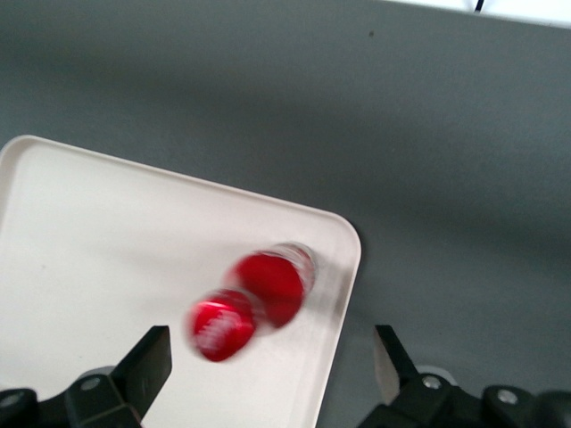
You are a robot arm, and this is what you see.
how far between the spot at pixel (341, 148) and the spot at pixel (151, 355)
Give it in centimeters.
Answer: 24.5 cm.
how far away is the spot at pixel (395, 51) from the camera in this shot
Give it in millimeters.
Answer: 316 mm.
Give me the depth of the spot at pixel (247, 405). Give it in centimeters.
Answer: 31.9 cm.
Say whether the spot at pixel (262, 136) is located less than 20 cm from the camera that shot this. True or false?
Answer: False.
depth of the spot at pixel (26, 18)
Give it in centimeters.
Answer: 35.8 cm.
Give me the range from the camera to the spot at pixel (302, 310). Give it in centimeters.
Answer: 31.6 cm.
